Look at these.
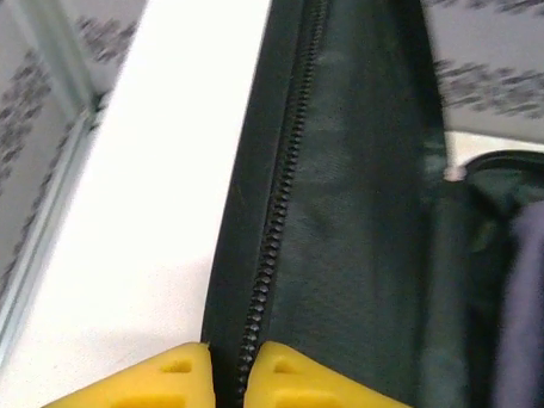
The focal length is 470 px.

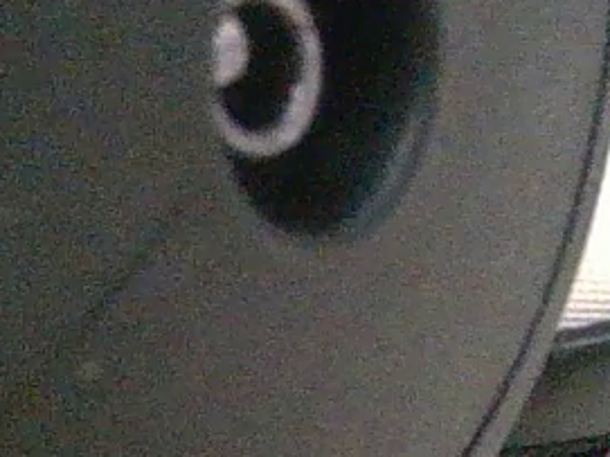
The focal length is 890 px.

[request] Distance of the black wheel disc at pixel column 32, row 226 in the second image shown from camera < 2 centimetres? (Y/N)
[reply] N
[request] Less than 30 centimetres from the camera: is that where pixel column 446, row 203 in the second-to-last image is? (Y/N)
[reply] N
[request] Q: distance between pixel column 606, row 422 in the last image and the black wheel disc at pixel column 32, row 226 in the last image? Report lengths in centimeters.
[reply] 6.7 centimetres
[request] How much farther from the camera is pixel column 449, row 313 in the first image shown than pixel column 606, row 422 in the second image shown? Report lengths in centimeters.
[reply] 28.4 centimetres
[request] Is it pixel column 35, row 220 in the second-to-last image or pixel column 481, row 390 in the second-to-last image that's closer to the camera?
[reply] pixel column 481, row 390 in the second-to-last image
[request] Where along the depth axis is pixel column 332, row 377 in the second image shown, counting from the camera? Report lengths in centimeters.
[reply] 5.5 centimetres
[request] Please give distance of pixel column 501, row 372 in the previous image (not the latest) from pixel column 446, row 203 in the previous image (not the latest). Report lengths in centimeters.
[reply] 14.2 centimetres
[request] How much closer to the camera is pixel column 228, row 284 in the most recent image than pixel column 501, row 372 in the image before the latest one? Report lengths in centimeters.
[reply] 34.4 centimetres
